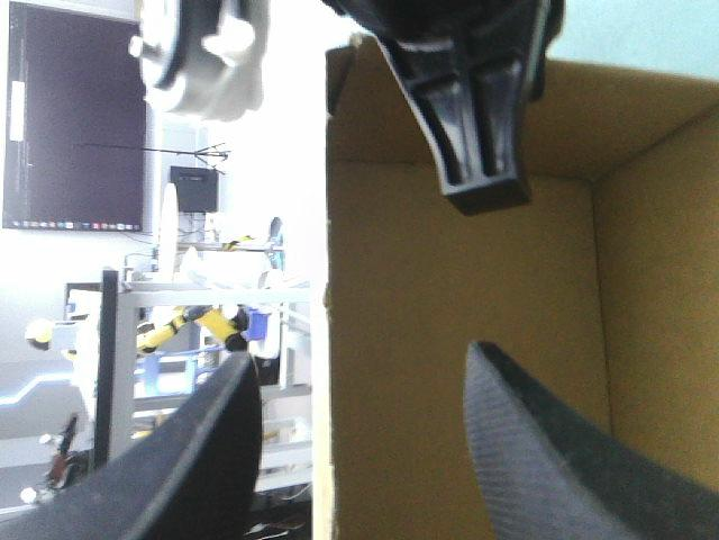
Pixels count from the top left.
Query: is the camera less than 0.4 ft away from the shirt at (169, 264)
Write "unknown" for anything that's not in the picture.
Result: unknown
Query: What's the camera depth reading for the spot at (187, 349), in feet?
Result: 12.5 ft
Query: Where along the depth axis is the spot at (280, 361), counting from the camera, in feet?
Result: 8.6 ft
Query: Do you see a brown wall anywhere?
Result: yes
